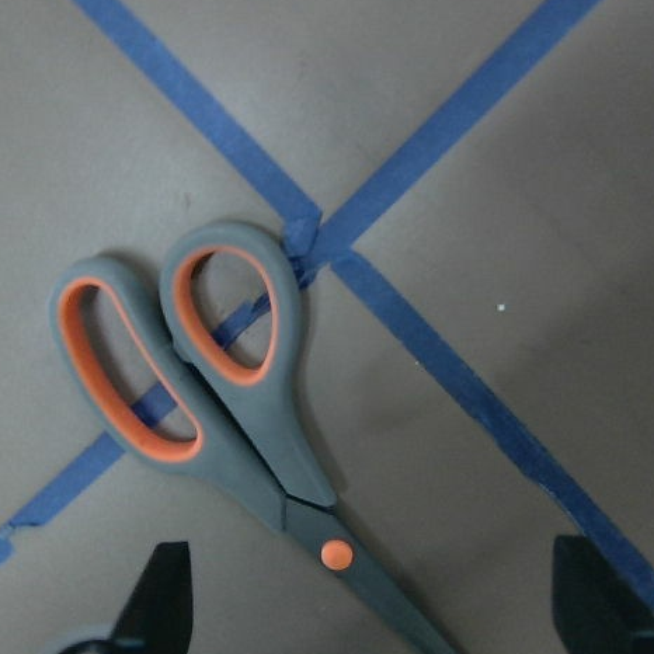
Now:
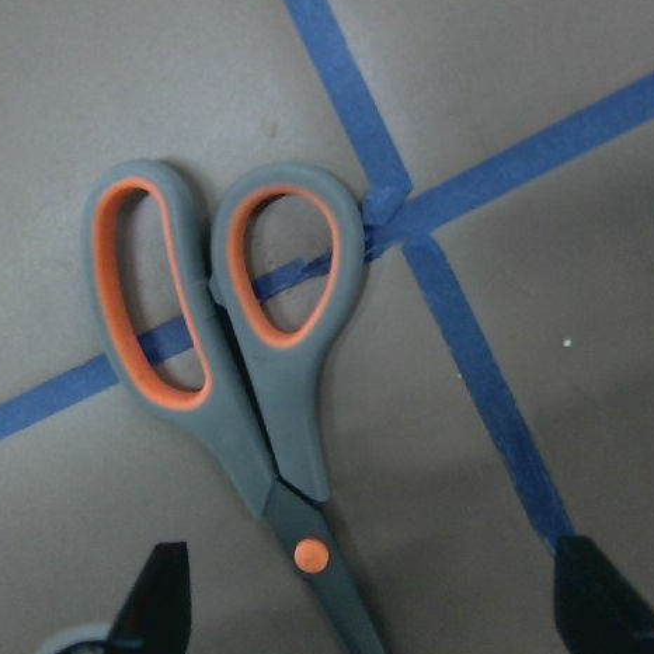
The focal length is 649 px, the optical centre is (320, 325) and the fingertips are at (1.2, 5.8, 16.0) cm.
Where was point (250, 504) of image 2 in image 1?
[269, 524]
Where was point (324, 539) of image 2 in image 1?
[343, 538]
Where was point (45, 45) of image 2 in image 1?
out of view
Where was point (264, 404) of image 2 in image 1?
[253, 435]
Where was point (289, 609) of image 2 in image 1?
[335, 606]
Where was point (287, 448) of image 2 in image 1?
[284, 467]
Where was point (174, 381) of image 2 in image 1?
[173, 435]
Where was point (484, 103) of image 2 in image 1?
[361, 121]
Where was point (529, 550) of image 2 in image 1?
[531, 498]
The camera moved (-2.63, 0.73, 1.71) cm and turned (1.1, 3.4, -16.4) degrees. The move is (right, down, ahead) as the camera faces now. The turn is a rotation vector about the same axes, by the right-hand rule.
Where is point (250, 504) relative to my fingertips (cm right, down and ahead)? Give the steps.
Same point in image 1: (269, 524)
Lens distortion: small
Corrected for the turn = (269, 524) rotated by (-1.1, -3.4, 16.4) degrees = (173, 511)
Disparity in x = 173 - 250 = -77 px
Pixels from centre = 173 - 320 = -147 px
Depth = (focal length × move right - pixels from centre × move ahead) / disparity = (649 × (-2.63) - (-147) × 1.71) / (-77) = (-1706.87 - (-251.37)) / (-77) = -1455.5 / (-77) = 18.9 cm
Right of the camera = (x - centre x) × depth / focal length = (250 - 320) × 18.9 / 649 = -2.0 cm
Down from the camera = (y - centre y) × depth / focal length = (504 - 325) × 18.9 / 649 = 5.2 cm
Offset = (right, down, depth) - fingertips = (-2.0, 5.2, 18.9) - (1.2, 5.8, 16.0) = (-3.2, -0.6, 2.9) cm
Between the fingers? no
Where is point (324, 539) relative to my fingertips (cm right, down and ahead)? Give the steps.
Same point in image 1: (343, 538)
Lens distortion: small
Corrected for the turn = (343, 538) rotated by (-1.1, -3.4, 16.4) degrees = (242, 545)
Disparity in x = 242 - 324 = -82 px
Pixels from centre = 242 - 320 = -78 px
Depth = (focal length × move right - pixels from centre × move ahead) / disparity = (649 × (-2.63) - (-78) × 1.71) / (-82) = (-1706.87 - (-133.38)) / (-82) = -1573.49 / (-82) = 19.2 cm
Right of the camera = (x - centre x) × depth / focal length = (324 - 320) × 19.2 / 649 = 0.1 cm
Down from the camera = (y - centre y) × depth / focal length = (539 - 325) × 19.2 / 649 = 6.3 cm
Offset = (right, down, depth) - fingertips = (0.1, 6.3, 19.2) - (1.2, 5.8, 16.0) = (-1.1, 0.5, 3.2) cm
Between the fingers? no
